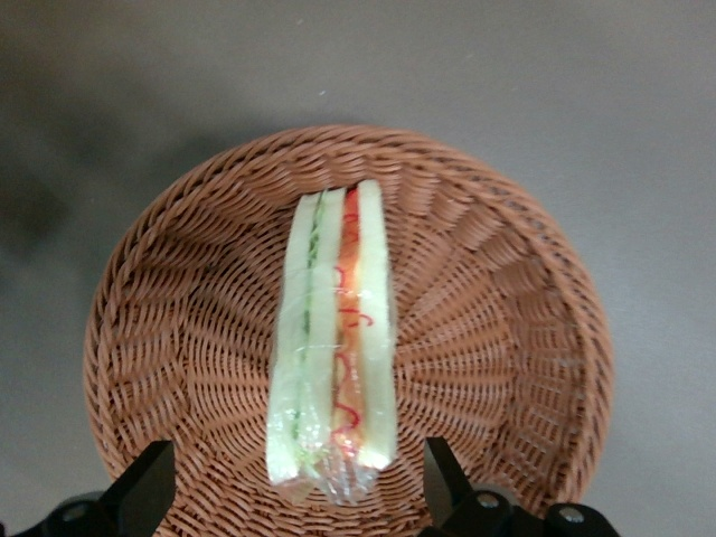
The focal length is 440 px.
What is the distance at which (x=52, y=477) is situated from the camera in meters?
0.302

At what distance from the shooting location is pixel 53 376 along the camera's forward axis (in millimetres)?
292

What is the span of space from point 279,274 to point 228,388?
7.9 centimetres

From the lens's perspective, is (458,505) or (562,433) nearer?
(458,505)

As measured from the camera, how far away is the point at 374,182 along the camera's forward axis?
22.5 centimetres

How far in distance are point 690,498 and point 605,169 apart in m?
0.232

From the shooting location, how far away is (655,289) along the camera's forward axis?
27.7 cm

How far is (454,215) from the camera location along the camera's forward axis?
0.790 feet

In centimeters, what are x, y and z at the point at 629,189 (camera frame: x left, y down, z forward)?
(-16.7, -5.3, 26.8)

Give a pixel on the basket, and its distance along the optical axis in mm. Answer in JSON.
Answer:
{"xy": [168, 336], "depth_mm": 253}

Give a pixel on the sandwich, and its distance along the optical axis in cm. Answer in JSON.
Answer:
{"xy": [336, 336], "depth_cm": 19.1}

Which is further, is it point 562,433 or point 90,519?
point 562,433

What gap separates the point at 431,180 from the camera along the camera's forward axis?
8.81 inches

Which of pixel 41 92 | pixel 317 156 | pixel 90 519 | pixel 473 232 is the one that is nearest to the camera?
pixel 90 519

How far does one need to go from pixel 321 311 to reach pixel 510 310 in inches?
4.93

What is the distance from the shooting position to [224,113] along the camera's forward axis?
0.266 metres

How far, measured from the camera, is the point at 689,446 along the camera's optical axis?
11.46 inches

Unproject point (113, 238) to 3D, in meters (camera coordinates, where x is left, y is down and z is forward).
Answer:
(0.159, -0.023, 0.278)

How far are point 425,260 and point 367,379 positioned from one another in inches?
3.75
